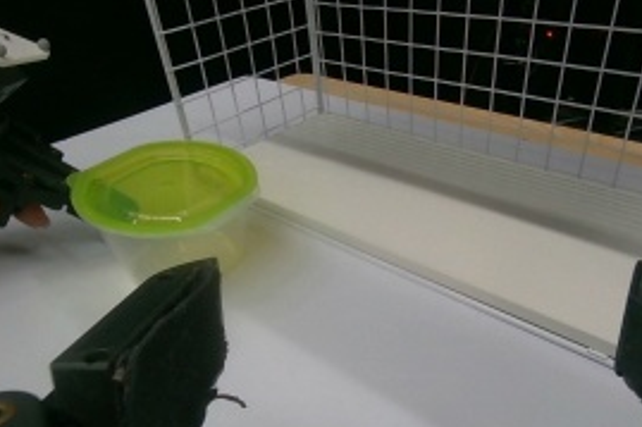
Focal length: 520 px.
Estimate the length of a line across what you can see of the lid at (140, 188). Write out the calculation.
Physical size: about 11.1 cm
Endpoints: (72, 188), (256, 188)
Size in pixels = 256 - 72 = 184 px
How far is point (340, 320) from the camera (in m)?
0.30
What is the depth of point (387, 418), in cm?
24.3
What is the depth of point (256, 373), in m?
0.27
